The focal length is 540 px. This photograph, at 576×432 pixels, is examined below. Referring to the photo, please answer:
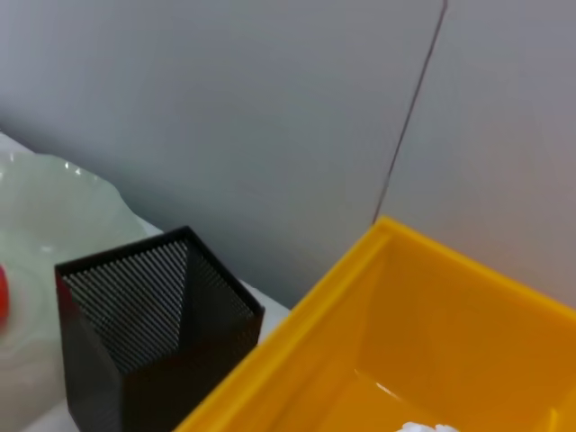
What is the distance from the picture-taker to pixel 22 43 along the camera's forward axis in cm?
49.0

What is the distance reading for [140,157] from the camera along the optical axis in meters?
0.48

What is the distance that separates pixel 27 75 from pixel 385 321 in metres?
0.40

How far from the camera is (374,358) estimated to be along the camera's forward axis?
0.35 m

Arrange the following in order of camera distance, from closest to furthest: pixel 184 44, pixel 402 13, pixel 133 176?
1. pixel 402 13
2. pixel 184 44
3. pixel 133 176

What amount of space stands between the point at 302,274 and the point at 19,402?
8.51 inches

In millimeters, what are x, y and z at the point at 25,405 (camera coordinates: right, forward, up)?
(-148, 303, -104)

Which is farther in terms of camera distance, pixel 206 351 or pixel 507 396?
pixel 507 396

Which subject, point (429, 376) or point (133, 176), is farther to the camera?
point (133, 176)

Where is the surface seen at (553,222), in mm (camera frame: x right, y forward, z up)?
(148, 313, -3)

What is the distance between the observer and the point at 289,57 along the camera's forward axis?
360mm

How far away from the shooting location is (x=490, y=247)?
0.34 metres

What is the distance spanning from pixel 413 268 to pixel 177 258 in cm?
13.2

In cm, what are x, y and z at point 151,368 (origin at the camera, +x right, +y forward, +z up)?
(-5.9, 22.9, -6.3)

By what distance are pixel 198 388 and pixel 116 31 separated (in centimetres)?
29.5

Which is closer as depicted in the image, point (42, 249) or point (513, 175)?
point (513, 175)

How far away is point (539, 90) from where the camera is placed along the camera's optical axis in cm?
28.6

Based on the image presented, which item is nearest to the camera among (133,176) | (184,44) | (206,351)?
(206,351)

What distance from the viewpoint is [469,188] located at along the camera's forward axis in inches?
12.91

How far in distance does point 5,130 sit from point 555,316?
53.3cm

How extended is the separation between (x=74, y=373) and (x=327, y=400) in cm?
14.4

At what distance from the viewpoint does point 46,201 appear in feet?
1.34

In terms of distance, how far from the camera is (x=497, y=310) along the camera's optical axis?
0.975 ft
